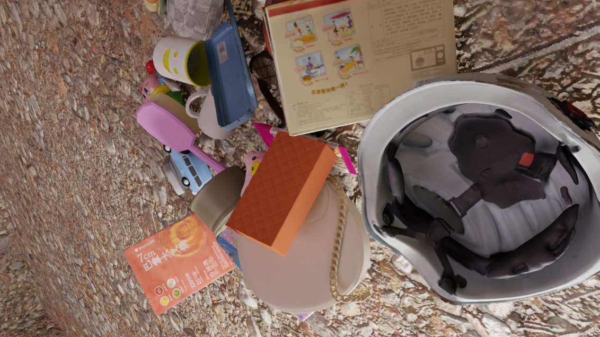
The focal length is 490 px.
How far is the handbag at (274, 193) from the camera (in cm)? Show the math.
Edges: (310, 138), (256, 242)
Actual size ≈ 18.0 cm
Apparent size = √((310 − 256)² + (242 − 138)²) = 117 px
Distance = focal length × actual size ÷ apparent size = 490 × 18.0 ÷ 117 = 75.4 cm
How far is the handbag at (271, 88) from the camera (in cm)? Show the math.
Edges: (258, 53), (322, 138)
Actual size ≈ 16.7 cm
Apparent size = √((322 − 258)² + (138 − 53)²) = 106 px
Distance = focal length × actual size ÷ apparent size = 490 × 16.7 ÷ 106 = 77.2 cm
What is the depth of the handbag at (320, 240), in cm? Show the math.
Edges: (248, 286), (360, 215)
Actual size ≈ 21.8 cm
Apparent size = √((360 − 248)² + (286 − 215)²) = 133 px
Distance = focal length × actual size ÷ apparent size = 490 × 21.8 ÷ 133 = 80.3 cm
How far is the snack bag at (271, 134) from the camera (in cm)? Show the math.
Edges: (256, 129), (351, 161)
Actual size ≈ 16.8 cm
Apparent size = √((351 − 256)² + (161 − 129)²) = 100 px
Distance = focal length × actual size ÷ apparent size = 490 × 16.8 ÷ 100 = 82.3 cm
